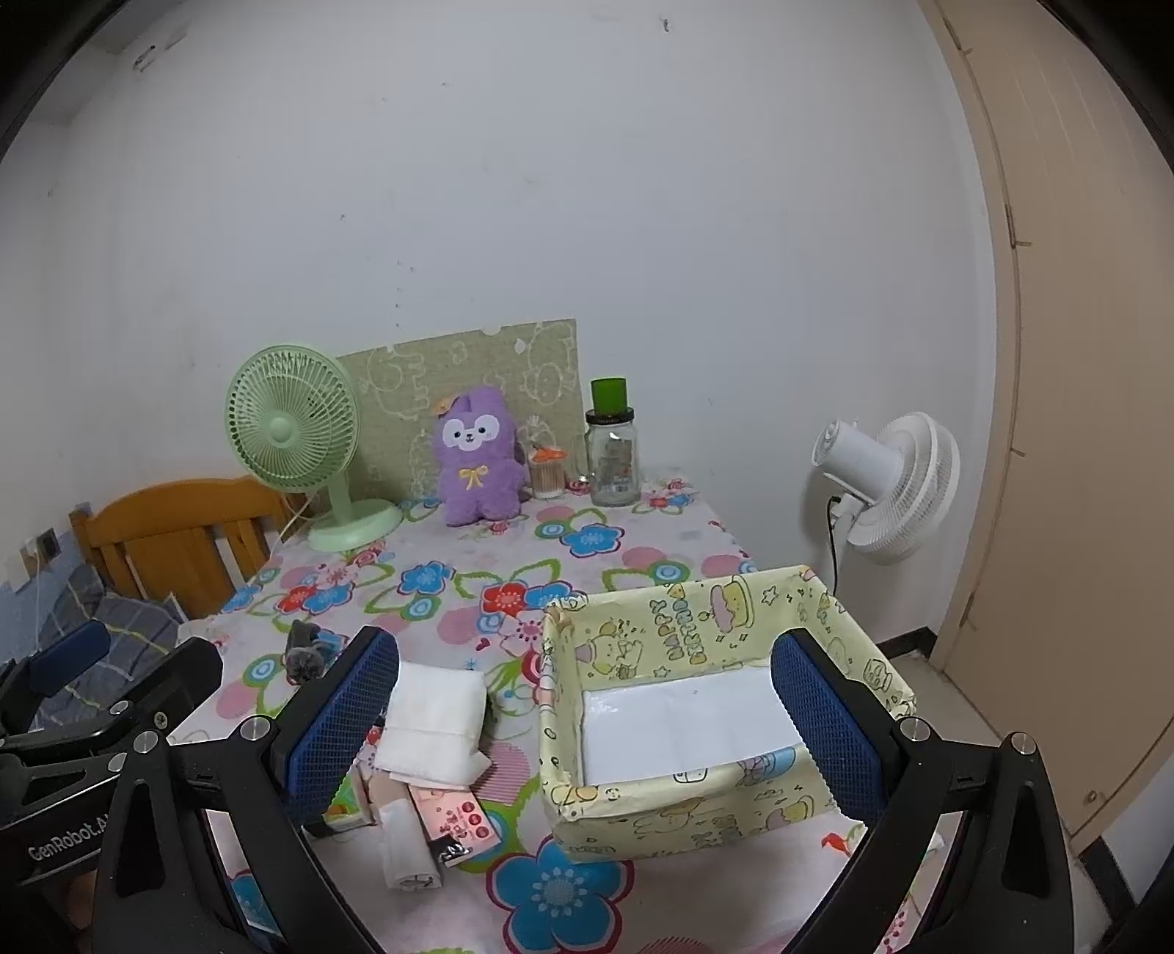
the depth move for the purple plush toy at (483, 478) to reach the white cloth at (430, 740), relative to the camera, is closer
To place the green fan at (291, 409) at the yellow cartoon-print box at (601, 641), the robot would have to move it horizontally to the right in the image.
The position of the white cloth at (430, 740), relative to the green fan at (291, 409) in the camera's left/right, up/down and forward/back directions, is 28.4cm to the right, 28.2cm down and 24.1cm back.
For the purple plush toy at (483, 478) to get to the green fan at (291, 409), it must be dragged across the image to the left.
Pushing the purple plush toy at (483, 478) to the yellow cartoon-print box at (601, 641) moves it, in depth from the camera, closer
